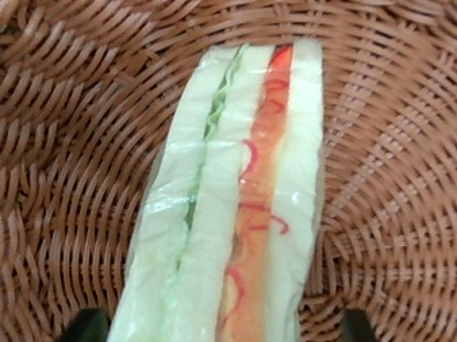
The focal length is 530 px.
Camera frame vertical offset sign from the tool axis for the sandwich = Up
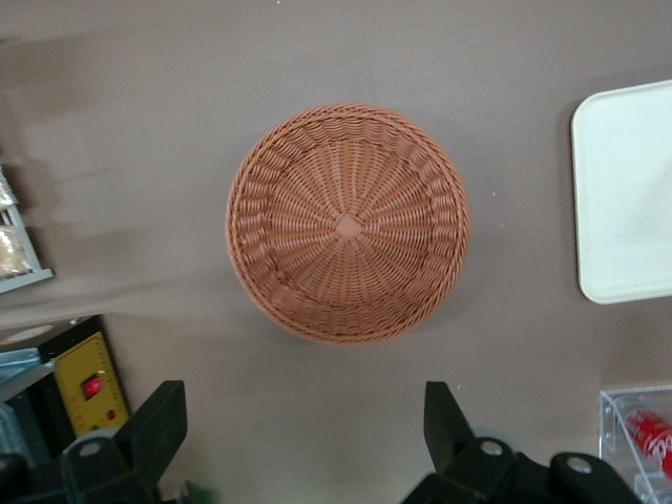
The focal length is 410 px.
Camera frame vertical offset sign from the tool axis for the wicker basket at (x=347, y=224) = Up
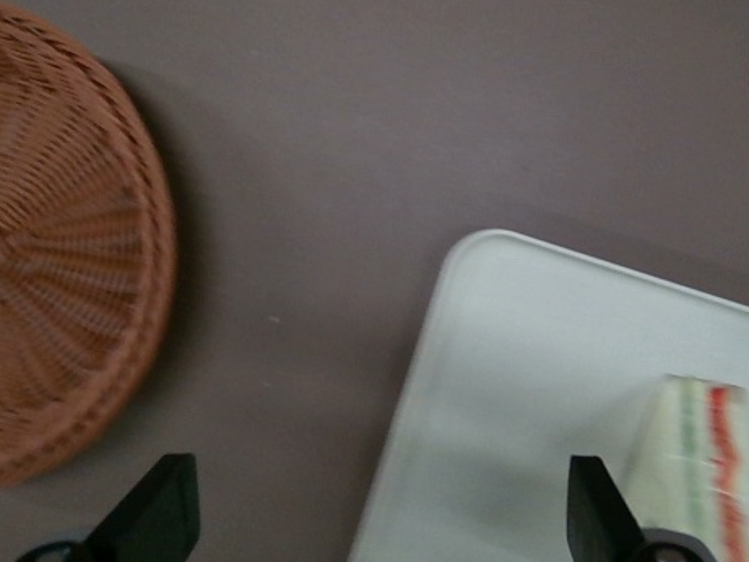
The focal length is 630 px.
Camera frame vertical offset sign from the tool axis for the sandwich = Down
